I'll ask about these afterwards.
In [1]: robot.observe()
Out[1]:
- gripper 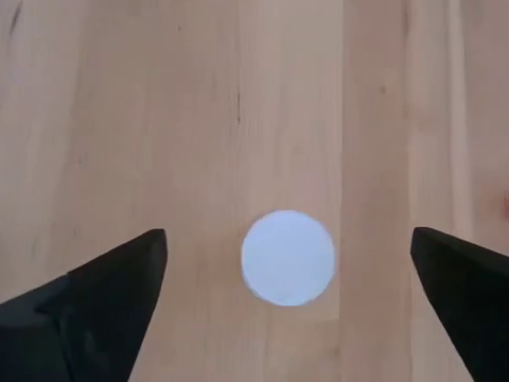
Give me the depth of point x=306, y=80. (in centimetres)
25.0cm

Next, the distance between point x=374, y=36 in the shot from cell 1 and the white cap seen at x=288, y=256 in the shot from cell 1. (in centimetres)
19.3cm

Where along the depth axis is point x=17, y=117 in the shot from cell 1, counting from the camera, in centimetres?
23.5cm

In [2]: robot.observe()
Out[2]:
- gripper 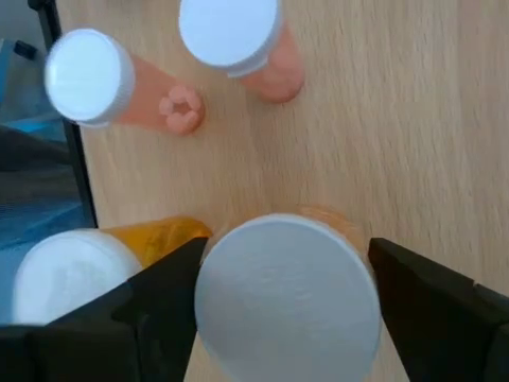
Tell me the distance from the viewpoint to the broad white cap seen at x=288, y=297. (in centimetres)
8.2cm

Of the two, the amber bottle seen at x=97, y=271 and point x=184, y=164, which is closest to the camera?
the amber bottle seen at x=97, y=271

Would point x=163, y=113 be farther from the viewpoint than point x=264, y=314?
yes

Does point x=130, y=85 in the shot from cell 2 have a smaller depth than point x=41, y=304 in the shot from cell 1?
no

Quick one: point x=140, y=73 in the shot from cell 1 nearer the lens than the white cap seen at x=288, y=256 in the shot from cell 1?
no

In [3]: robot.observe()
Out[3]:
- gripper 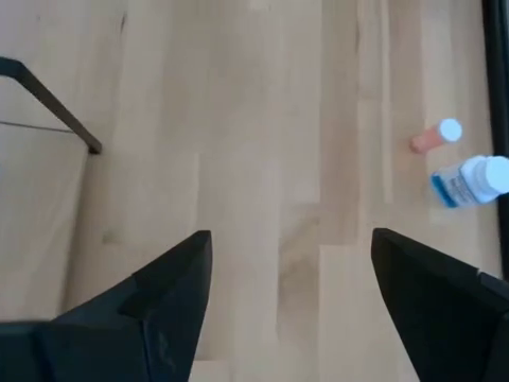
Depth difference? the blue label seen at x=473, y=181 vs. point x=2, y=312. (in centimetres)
7.1cm

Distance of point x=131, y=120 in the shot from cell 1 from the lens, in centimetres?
23.9cm

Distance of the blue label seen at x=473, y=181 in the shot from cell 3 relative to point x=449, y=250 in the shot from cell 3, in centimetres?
10.1cm

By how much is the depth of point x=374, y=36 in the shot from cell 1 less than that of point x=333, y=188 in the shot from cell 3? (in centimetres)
14.9cm

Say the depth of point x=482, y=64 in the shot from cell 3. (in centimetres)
47.0cm

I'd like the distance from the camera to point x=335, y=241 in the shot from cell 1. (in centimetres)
23.1cm

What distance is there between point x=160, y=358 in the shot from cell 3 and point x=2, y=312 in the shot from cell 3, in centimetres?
30.6cm

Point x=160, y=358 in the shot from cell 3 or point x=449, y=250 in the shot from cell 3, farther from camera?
point x=449, y=250 in the shot from cell 3

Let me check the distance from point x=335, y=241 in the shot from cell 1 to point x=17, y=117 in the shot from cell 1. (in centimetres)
23.3cm

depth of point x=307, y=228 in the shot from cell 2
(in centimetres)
8.0cm

